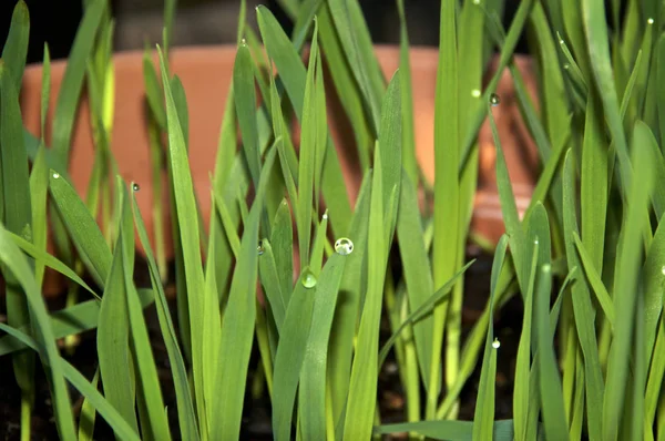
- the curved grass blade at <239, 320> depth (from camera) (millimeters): 180
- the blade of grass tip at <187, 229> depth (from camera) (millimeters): 185
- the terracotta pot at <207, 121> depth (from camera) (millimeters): 305
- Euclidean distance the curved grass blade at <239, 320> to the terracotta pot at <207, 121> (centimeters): 13
